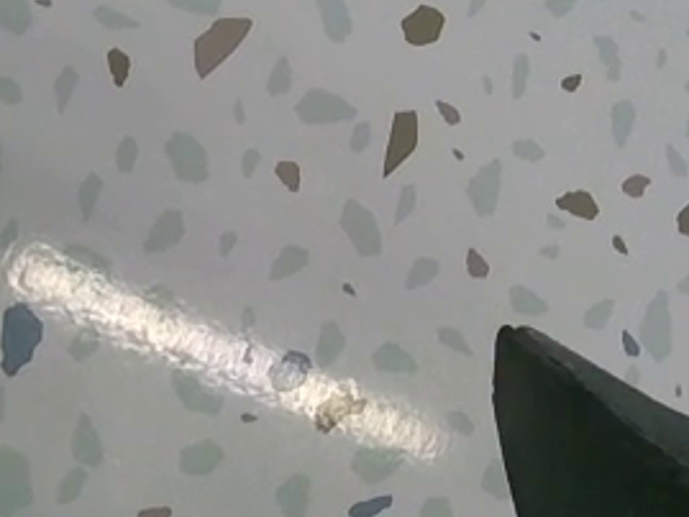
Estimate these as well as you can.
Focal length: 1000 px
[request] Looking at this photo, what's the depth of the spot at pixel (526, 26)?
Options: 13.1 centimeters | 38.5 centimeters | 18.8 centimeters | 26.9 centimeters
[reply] 38.5 centimeters
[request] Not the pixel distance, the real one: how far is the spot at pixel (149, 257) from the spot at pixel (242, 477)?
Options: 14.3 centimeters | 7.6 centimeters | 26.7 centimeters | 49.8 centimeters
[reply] 7.6 centimeters
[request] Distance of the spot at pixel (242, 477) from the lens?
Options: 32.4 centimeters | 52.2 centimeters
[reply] 32.4 centimeters
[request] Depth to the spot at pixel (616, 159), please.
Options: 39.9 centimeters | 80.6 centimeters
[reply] 39.9 centimeters
